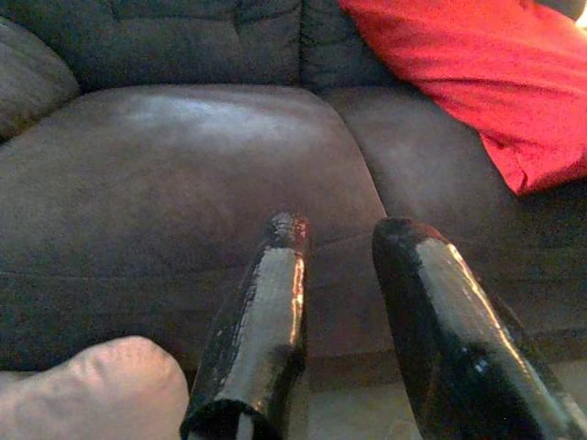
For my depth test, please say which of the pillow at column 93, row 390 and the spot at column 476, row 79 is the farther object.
the spot at column 476, row 79
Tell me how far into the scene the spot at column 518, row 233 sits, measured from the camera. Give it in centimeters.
Roughly 43.2 centimeters.
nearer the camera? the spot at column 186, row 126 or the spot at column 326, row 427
The spot at column 186, row 126 is closer.
